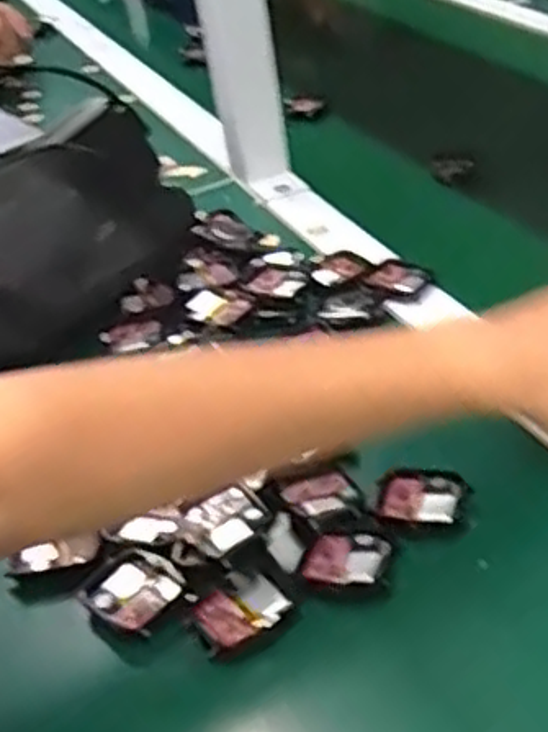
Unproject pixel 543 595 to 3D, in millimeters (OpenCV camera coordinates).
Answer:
(124, 105, 424)

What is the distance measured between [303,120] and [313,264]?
333mm

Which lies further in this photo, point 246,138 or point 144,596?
point 246,138

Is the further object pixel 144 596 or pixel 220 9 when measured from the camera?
pixel 220 9

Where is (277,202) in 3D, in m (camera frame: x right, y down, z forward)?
(0.004, -0.133, 0.774)

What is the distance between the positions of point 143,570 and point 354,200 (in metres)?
0.619

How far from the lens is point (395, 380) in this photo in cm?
41.6

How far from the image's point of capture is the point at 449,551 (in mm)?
441

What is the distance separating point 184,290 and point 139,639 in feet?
0.916

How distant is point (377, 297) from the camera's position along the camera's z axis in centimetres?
62.3

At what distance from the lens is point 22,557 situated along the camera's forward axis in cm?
48.3

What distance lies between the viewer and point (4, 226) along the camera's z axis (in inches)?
27.12

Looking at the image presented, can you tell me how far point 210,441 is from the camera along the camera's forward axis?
0.401 m

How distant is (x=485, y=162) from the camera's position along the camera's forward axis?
167.5 centimetres

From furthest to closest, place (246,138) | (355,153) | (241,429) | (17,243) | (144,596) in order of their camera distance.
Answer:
(355,153)
(246,138)
(17,243)
(144,596)
(241,429)

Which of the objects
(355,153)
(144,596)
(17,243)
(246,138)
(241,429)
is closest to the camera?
(241,429)

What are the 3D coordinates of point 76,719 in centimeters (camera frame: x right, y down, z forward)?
(-8.4, 15.1, 42.1)

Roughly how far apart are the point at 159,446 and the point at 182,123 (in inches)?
46.43

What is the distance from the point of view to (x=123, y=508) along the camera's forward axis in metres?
0.409

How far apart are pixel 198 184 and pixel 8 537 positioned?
49.9 centimetres

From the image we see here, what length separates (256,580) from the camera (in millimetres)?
443

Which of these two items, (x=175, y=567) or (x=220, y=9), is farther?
(x=220, y=9)

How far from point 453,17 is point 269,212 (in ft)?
4.730
